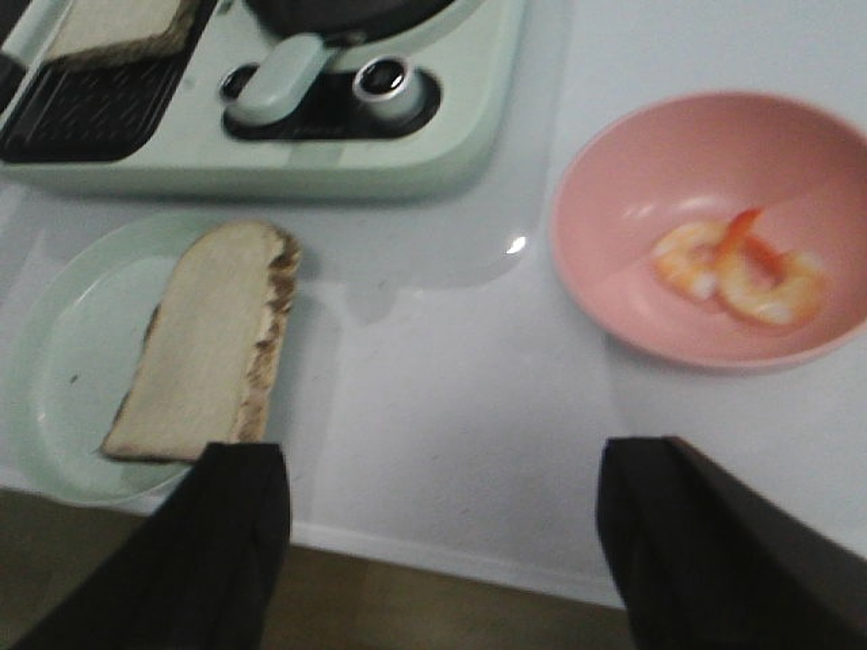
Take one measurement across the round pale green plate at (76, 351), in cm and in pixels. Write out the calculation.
Physical size ≈ 17.0 cm
Edges: (86, 504), (119, 229)
Size in the image = √((119 - 86)² + (504 - 229)²) = 277 px
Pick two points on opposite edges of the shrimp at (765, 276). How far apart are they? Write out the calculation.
Physical size ≈ 4.8 cm
Edges: (722, 241), (812, 315)
Size in the image = √((812 - 722)² + (315 - 241)²) = 117 px
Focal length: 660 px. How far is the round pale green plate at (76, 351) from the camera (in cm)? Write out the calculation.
Depth = focal length · physical size / size in the image = 660 · 17.0 / 277 = 40.5 cm
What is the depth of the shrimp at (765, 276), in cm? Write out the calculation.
Depth = focal length · physical size / size in the image = 660 · 4.8 / 117 = 27.1 cm
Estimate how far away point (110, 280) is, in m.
0.43
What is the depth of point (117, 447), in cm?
34.6
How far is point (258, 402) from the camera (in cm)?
32.1
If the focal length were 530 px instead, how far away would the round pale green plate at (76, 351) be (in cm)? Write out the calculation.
Depth = focal length · physical size / size in the image = 530 · 17.0 / 277 = 32.5 cm
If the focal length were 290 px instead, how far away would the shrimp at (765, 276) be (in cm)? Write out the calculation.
Depth = focal length · physical size / size in the image = 290 · 4.8 / 117 = 11.9 cm
